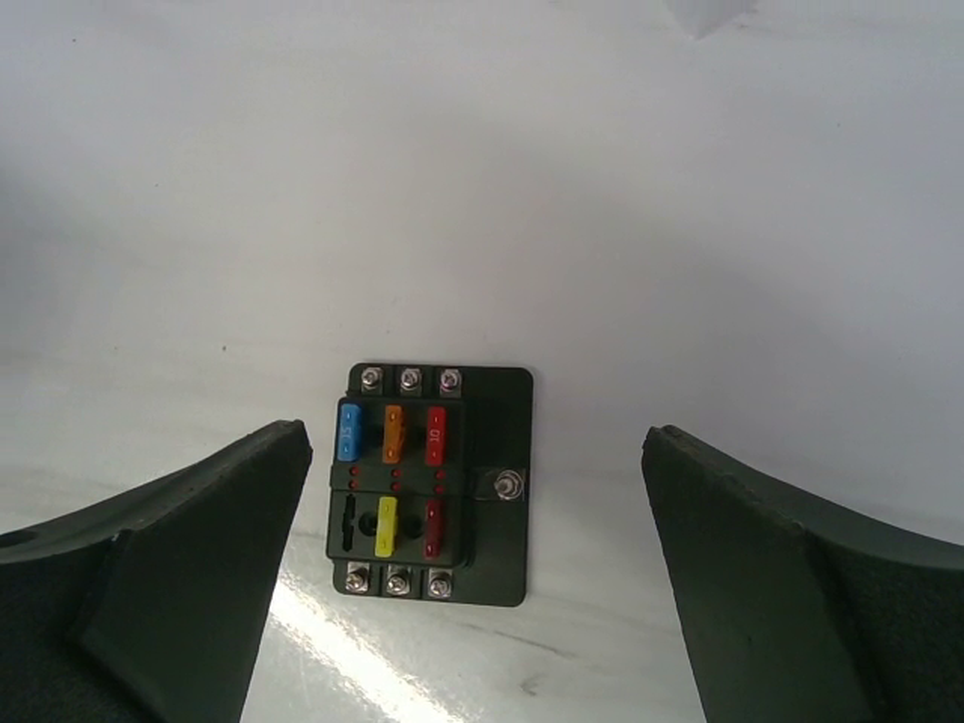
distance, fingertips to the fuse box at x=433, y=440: 5 cm
